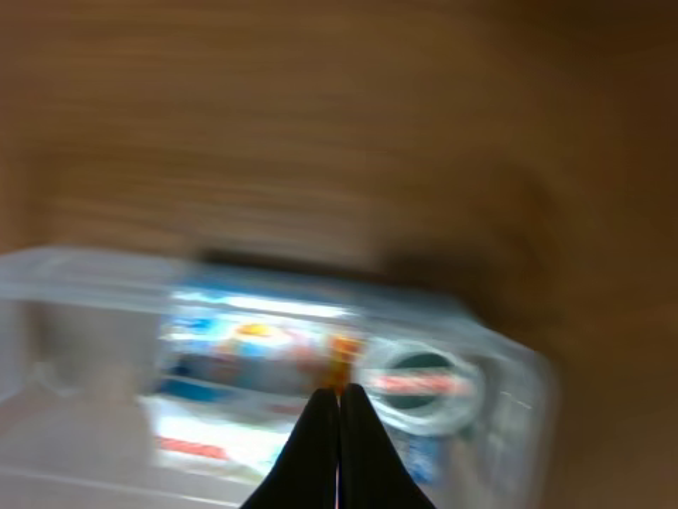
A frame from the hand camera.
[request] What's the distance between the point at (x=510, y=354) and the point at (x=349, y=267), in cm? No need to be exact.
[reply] 12 cm
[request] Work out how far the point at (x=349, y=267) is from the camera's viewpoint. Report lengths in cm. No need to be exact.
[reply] 29 cm
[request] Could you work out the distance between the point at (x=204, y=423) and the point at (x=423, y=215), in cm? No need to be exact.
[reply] 18 cm
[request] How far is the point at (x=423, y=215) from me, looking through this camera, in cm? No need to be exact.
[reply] 28 cm
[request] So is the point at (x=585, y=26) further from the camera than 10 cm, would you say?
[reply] Yes
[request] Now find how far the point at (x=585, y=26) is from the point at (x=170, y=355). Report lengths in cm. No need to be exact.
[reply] 30 cm
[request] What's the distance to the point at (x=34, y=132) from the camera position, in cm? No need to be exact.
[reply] 29 cm
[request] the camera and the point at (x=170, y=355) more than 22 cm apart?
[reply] Yes
